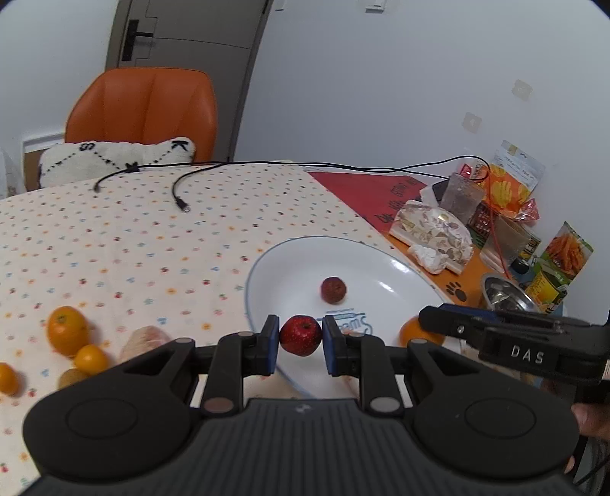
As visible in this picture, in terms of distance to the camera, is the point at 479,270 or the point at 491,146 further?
the point at 491,146

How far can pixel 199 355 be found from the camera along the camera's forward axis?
9.4cm

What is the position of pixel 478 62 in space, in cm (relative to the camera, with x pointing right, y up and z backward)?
(53.1, 58.2, -58.5)

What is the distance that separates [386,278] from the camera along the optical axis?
0.310 meters

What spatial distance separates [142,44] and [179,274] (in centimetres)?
150.3

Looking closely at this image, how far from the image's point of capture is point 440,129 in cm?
75.9

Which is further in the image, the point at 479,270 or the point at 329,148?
the point at 329,148

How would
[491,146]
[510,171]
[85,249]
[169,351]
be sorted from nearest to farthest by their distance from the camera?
[169,351] < [85,249] < [510,171] < [491,146]

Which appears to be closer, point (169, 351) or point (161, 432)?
point (161, 432)

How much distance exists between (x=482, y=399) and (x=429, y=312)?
14.0cm

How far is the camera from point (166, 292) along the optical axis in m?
0.239

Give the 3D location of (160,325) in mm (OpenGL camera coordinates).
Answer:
(-119, -59, -211)

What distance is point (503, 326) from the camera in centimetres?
13.4

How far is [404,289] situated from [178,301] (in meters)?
0.234

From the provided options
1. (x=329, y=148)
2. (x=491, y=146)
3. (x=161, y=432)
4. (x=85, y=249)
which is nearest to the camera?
(x=161, y=432)

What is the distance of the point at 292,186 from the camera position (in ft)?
1.639

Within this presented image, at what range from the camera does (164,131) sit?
70.6cm

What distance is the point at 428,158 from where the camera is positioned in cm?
82.3

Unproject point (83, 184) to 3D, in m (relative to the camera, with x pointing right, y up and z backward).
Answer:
(-0.343, 0.109, -0.335)

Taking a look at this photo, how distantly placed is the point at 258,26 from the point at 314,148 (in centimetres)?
95.5

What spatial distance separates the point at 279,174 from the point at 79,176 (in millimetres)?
529

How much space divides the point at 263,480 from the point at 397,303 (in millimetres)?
280

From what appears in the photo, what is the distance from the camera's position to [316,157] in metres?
1.219
